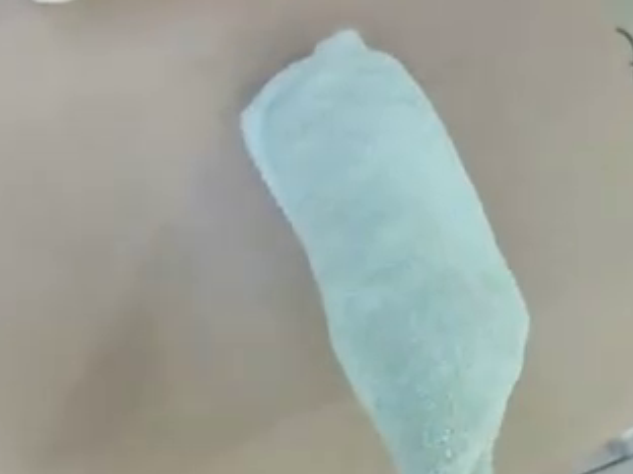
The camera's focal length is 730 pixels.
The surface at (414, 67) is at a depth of 15.8 inches.
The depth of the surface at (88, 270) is 15.7 inches.
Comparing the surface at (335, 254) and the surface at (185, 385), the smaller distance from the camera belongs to the surface at (335, 254).
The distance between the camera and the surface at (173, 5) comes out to 15.5 inches.
